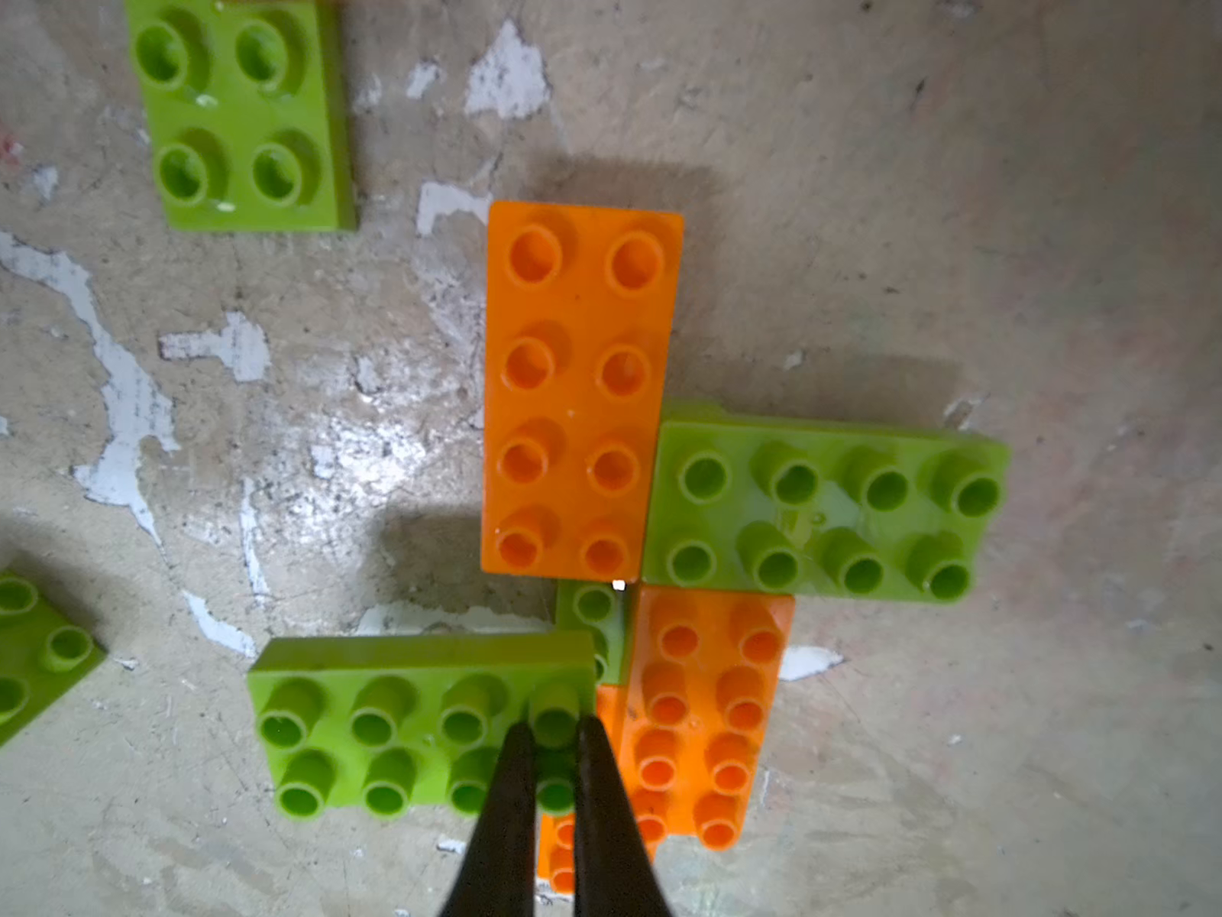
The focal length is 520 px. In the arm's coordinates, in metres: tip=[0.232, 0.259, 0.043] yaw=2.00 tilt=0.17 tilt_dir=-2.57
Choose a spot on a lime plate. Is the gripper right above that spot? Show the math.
Lime plate: at (420, 724)
Spot straight below the gripper: (551, 750)
Error right in the image ≈ -0.025 m
Error up in the image ≈ 0.003 m
Image right, in the arm's axes = (cos(yaw), sin(yaw)) = (cos(2.00), sin(2.00)) = (-0.416, 0.909)
Image up, in the arm's axes = (-sin(yaw), cos(yaw)) = (-0.909, -0.416)
Move = error right × image right + error up × image up = -0.025 × (-0.416, 0.909) + 0.003 × (-0.909, -0.416) = (0.008, -0.024) m
Goal = tip + move = (0.232, 0.259) + (0.008, -0.024) = (0.240, 0.235) m
Length of the move = √(0.008² + (-0.024)²) = 0.025 m
Lined up (within 0.02 m)? 0.025 ≥ 0.02, so no
